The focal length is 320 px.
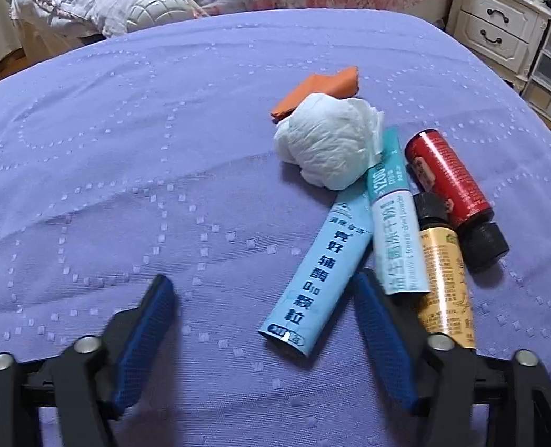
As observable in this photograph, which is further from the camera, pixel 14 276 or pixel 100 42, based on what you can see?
pixel 100 42

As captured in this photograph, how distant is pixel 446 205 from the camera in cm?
12.8

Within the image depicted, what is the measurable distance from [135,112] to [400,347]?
0.633 ft

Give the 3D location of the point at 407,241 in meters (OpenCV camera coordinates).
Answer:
(0.048, 0.007, 0.110)

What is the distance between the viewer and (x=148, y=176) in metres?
0.153

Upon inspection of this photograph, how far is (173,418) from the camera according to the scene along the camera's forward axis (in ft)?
0.306

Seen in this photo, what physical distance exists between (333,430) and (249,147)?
13.6cm

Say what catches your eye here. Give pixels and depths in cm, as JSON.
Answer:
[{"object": "orange wrapper", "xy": [319, 85], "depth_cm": 17.1}, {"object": "crumpled white tissue ball", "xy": [327, 142], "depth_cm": 13.0}, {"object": "red bottle", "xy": [453, 187], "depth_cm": 12.8}, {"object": "yellow-labelled bottle", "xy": [443, 281], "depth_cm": 10.1}]

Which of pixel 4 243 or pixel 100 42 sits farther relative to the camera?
pixel 100 42

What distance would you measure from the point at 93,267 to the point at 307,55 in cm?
20.5

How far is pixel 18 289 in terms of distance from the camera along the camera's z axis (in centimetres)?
11.5

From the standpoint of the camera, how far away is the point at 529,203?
143 millimetres

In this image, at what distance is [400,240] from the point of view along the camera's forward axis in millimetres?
111

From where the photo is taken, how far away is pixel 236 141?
16.7 centimetres

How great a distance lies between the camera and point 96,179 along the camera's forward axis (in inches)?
6.03

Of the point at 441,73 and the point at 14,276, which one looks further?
the point at 441,73

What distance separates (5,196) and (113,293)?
0.111 meters

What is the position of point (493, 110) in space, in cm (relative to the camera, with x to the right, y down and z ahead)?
(16.3, -8.0, 18.8)
